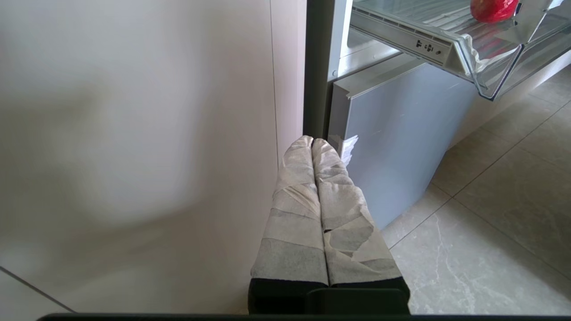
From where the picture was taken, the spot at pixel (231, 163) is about 0.54 m away.
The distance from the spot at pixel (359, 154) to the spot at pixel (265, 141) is 0.22 m.
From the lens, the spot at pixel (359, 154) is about 0.64 m away.
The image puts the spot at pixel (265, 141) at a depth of 0.56 m.
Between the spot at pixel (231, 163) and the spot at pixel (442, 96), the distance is 0.55 m.
